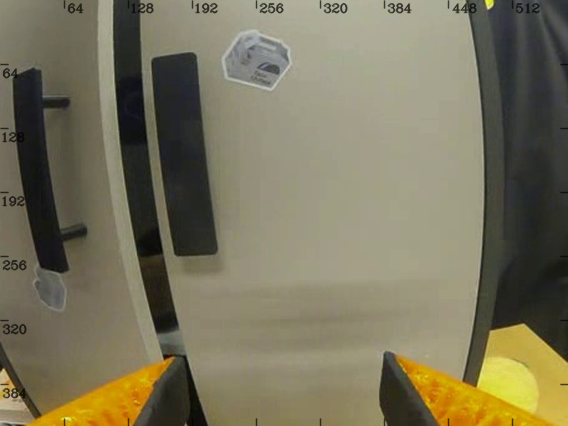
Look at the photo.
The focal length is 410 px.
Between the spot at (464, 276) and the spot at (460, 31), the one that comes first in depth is the spot at (460, 31).
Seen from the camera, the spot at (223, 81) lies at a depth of 24.5 cm.
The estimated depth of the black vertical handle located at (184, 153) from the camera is 24.9 cm.
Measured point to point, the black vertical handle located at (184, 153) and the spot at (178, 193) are 3.0 cm apart.
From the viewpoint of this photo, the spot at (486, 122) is 25.9 cm away.
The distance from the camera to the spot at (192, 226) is 26.1 cm.
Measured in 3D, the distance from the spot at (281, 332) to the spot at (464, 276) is 14.9 cm.
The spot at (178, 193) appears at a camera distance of 25.5 cm.
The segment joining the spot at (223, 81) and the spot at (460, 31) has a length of 17.8 cm.
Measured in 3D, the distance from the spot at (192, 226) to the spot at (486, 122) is 22.7 cm.
